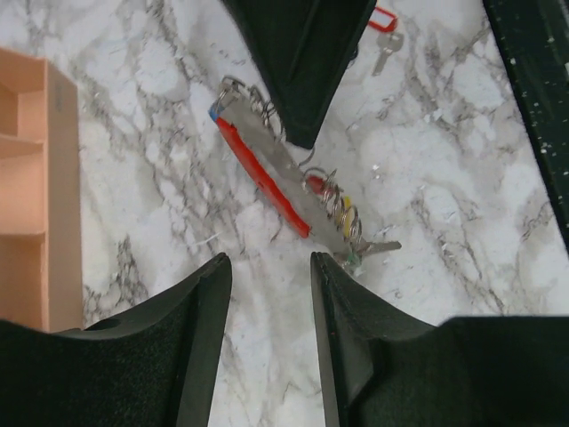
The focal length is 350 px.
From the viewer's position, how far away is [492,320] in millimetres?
34

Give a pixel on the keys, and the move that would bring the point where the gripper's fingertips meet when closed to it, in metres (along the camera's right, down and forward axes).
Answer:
(386, 47), offset (0.104, -0.186, 0.190)

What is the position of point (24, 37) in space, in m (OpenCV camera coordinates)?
(-0.282, -0.193, 0.369)

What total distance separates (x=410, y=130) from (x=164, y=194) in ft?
0.773

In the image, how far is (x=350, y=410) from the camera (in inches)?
2.79

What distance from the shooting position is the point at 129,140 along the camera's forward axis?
0.336 m

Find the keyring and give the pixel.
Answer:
[276, 173]

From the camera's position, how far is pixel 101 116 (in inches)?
13.54

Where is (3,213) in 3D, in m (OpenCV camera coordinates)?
(-0.249, -0.005, 0.301)

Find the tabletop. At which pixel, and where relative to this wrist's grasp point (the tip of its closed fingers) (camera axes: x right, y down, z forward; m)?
(444, 178), offset (0.147, -0.054, 0.160)

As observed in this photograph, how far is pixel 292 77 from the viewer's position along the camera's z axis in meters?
0.167

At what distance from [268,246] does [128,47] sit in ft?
0.840

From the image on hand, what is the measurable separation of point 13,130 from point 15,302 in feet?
0.574

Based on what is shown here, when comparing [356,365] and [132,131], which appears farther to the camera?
[132,131]

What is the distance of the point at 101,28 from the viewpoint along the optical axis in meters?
0.365

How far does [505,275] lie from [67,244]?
37.4 cm

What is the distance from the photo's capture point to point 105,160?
33.3 centimetres

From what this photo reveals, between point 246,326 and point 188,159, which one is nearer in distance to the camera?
point 246,326

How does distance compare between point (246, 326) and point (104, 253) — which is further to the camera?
point (104, 253)

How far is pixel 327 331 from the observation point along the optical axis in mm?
102
